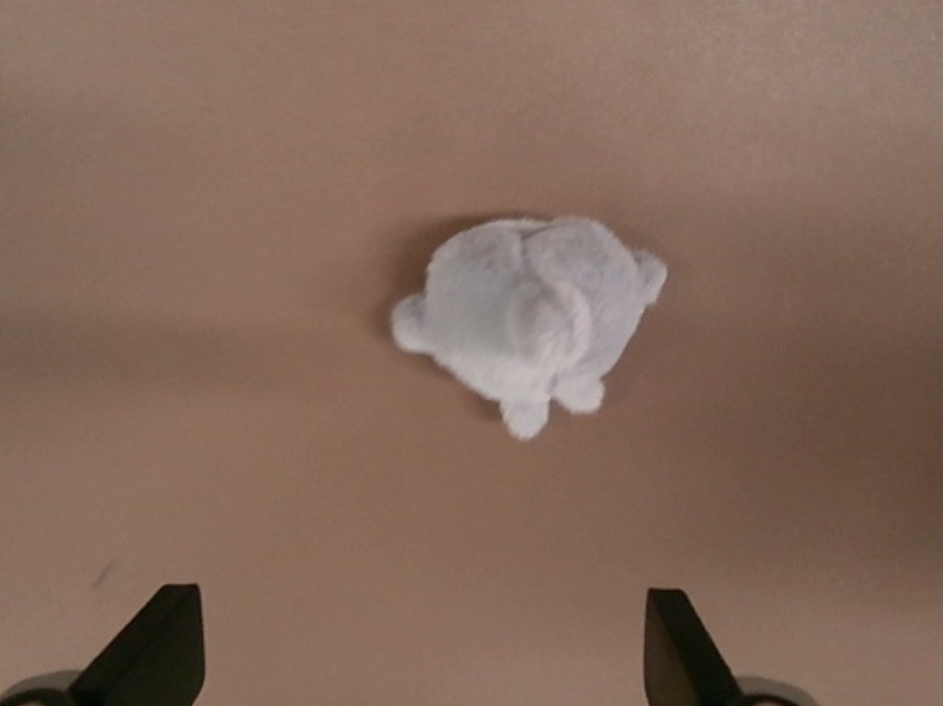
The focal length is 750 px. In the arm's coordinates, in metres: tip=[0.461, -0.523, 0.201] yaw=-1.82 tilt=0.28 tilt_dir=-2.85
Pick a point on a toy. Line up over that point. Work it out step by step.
Toy: pixel (531, 308)
Going straight down, the gripper lands at: (384, 343)
Gap right in the picture ≈ 0.057 m
Gap up in the picture ≈ 0.031 m
Picture right, in the arm's axes = (cos(yaw), sin(yaw)) = (cos(-1.82), sin(-1.82)) = (-0.247, -0.969)
Picture up, in the arm's axes = (-sin(yaw), cos(yaw)) = (0.969, -0.247)
Move = gap right × picture right + gap up × picture up = 0.057 × (-0.247, -0.969) + 0.031 × (0.969, -0.247) = (0.016, -0.063) m
Goal = tip + move = (0.461, -0.523) + (0.016, -0.063) = (0.477, -0.586) m
Distance to move = √(0.016² + (-0.063)²) = 0.065 m
Lined up before moving (within 0.02 m)? 0.065 ≥ 0.02, so no
